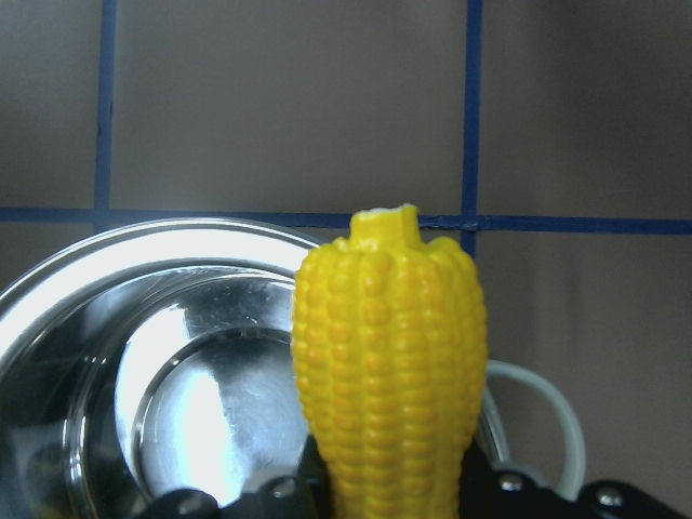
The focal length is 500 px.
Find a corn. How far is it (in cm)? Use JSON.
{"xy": [390, 350], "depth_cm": 11.1}
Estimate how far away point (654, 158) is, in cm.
32.7
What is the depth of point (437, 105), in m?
0.331
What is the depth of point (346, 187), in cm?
33.1
